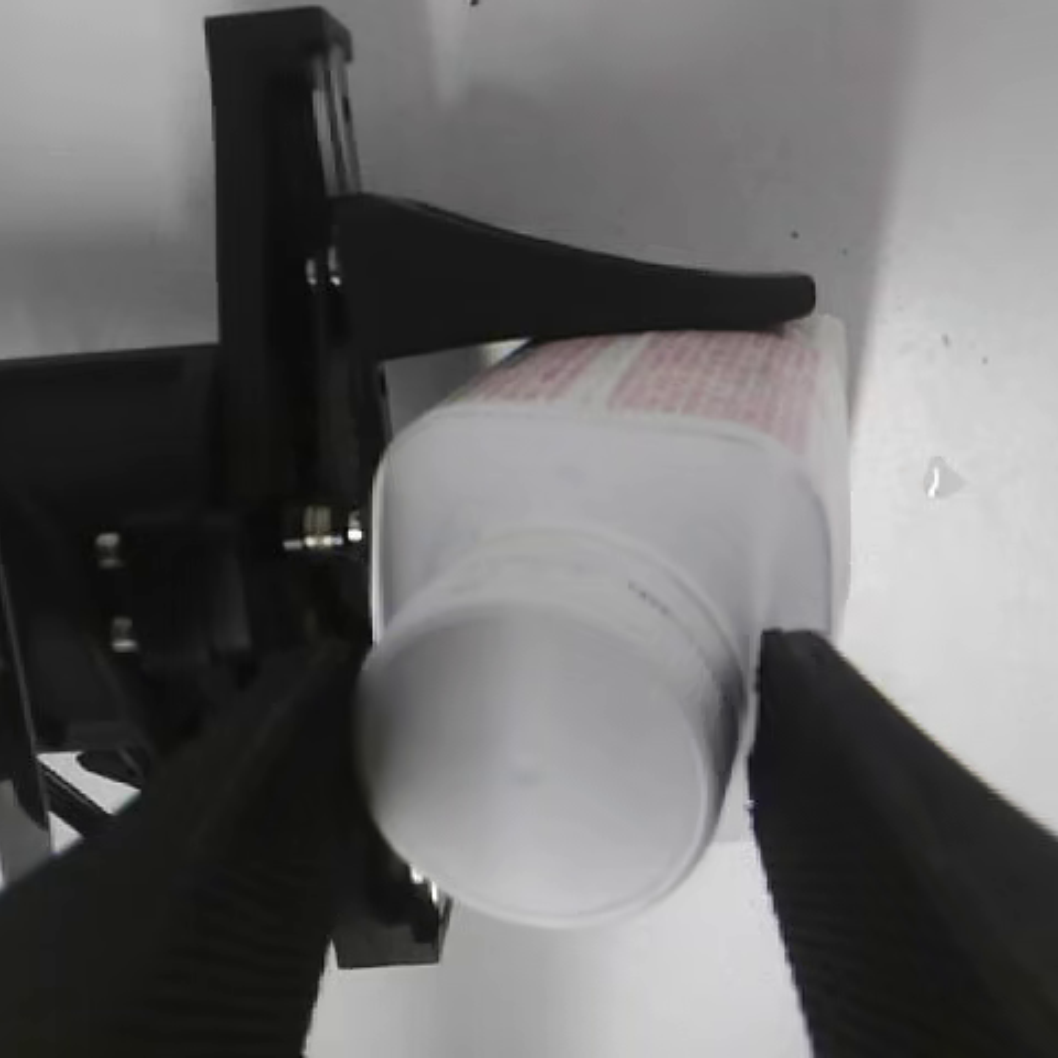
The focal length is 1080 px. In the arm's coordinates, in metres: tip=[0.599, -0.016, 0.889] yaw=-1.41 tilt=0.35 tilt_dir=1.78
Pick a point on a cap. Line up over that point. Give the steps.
Cap: at (545, 761)
Spot straight below the gripper: (559, 715)
Gap right in the image ≈ 0.003 m
Gap up in the image ≈ 0.008 m (measured parallel to the ground, though from here the point appears below the landing spot)
Image right, in the arm's axes = (cos(yaw), sin(yaw)) = (cos(-1.41), sin(-1.41)) = (0.160, -0.987)
Image up, in the arm's axes = (-sin(yaw), cos(yaw)) = (0.987, 0.160)
Move = gap right × image right + gap up × image up = 0.003 × (0.160, -0.987) + 0.008 × (0.987, 0.160) = (0.008, -0.002) m
Target = tip + move = (0.599, -0.016) + (0.008, -0.002) = (0.607, -0.018) m
Distance to move = √(0.008² + (-0.002)²) = 0.008 m
Lined up before the move (within 0.02 m)? 0.008 < 0.02, so yes
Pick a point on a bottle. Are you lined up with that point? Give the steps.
Bottle: at (631, 472)
Spot straight below the gripper: (559, 715)
Gap right in the image ≈ 0.004 m
Gap up in the image ≈ 0.026 m
Image right, in the arm's axes = (cos(yaw), sin(yaw)) = (cos(-1.41), sin(-1.41)) = (0.160, -0.987)
Image up, in the arm's axes = (-sin(yaw), cos(yaw)) = (0.987, 0.160)
Move = gap right × image right + gap up × image up = 0.004 × (0.160, -0.987) + 0.026 × (0.987, 0.160) = (0.026, 0.000) m
Target = tip + move = (0.599, -0.016) + (0.026, 0.000) = (0.625, -0.016) m
Distance to move = √(0.026² + 0.000²) = 0.026 m
Lined up (within 0.02 m)? 0.026 ≥ 0.02, so no
